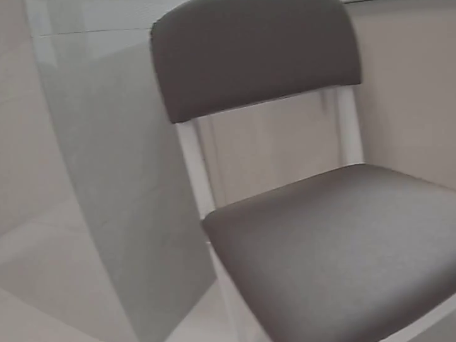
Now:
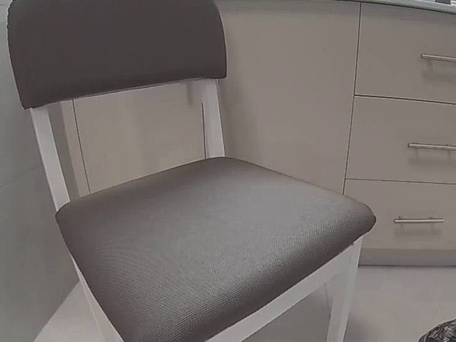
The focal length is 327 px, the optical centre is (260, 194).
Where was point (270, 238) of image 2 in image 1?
[422, 249]
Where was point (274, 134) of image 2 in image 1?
[411, 138]
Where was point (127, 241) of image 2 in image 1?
[277, 250]
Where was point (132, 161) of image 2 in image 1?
[268, 170]
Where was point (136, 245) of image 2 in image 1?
[287, 253]
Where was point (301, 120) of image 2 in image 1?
[438, 123]
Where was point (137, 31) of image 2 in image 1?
[272, 44]
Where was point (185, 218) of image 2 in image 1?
[332, 227]
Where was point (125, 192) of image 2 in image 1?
[269, 201]
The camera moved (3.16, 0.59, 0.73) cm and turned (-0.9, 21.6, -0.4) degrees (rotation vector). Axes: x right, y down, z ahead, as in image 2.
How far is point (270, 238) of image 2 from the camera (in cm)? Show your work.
Same point in image 1: (422, 249)
Lens distortion: too large to triangulate
Depth: about 38.7 cm
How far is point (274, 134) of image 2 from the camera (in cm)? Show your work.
Same point in image 1: (411, 138)
Lens distortion: too large to triangulate
Depth: about 82.8 cm
